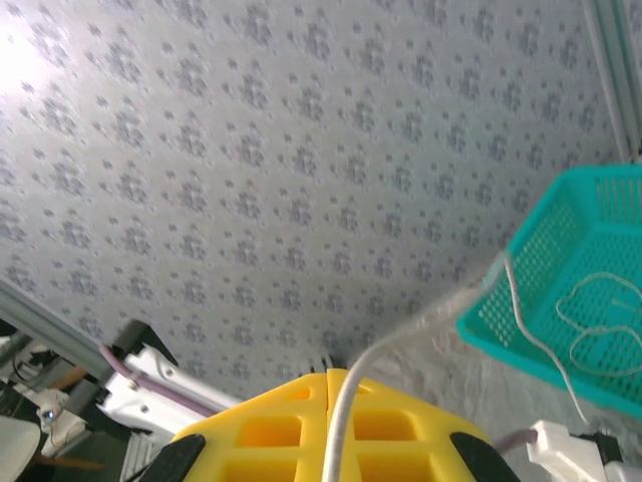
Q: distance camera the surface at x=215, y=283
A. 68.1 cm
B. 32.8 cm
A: A
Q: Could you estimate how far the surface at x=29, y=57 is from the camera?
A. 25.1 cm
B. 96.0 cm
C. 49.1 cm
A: C
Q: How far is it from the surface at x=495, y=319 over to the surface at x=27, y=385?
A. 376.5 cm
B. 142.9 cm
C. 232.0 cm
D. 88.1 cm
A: D
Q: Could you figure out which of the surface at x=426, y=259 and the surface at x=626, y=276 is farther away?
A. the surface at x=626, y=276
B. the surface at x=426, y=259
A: B
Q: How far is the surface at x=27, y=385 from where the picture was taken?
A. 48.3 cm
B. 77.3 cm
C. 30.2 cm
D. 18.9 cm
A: B
